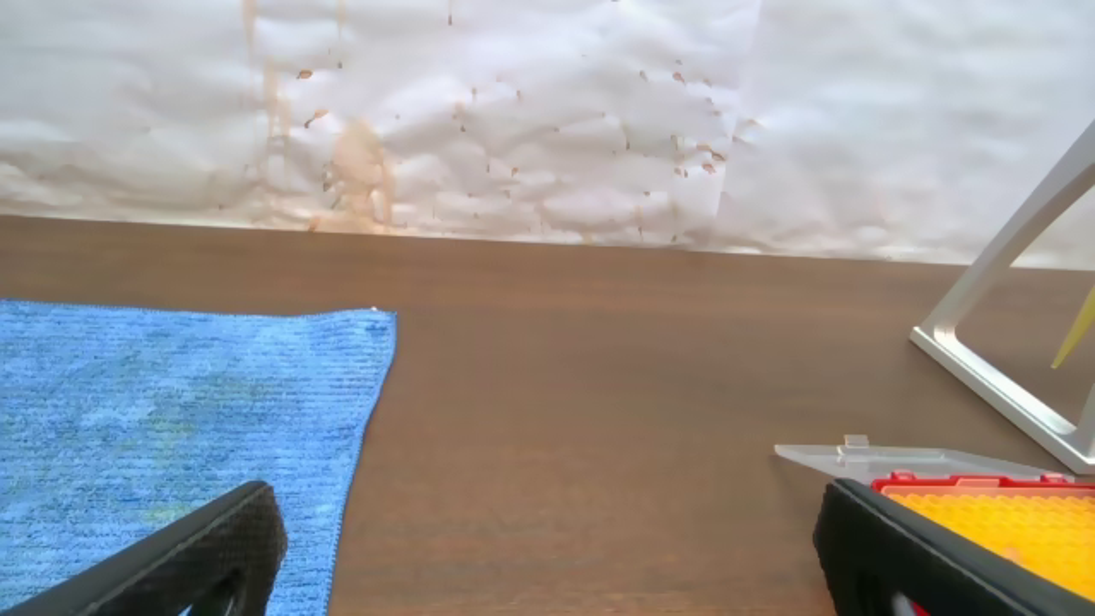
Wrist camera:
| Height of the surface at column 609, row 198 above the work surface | 5.3 centimeters |
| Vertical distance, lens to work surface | 25.1 centimeters |
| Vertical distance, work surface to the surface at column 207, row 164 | 6.6 centimeters |
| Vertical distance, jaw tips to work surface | 17.1 centimeters |
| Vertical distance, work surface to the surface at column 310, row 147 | 8.9 centimeters |
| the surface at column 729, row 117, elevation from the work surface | 14.8 centimeters |
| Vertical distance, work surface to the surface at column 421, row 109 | 13.3 centimeters |
